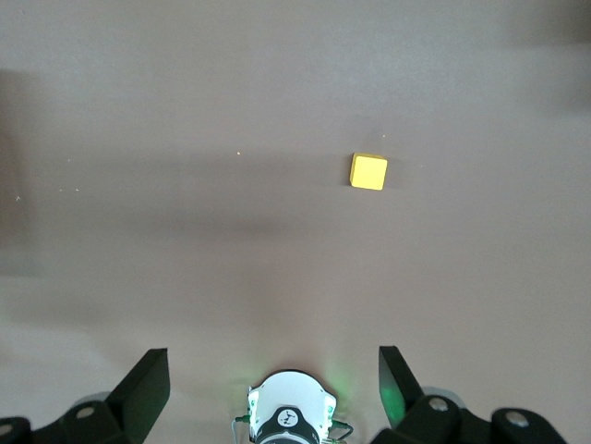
- how far ahead along the gripper direction is the yellow block
I need it in mm.
- 411mm
- In the gripper's frame of reference, is the yellow block up or down from the jaws' axis, and how much, in mm?
- 98mm up
- Give the lateral move that would center the gripper on the yellow block. I need it in mm.
- 125mm to the right
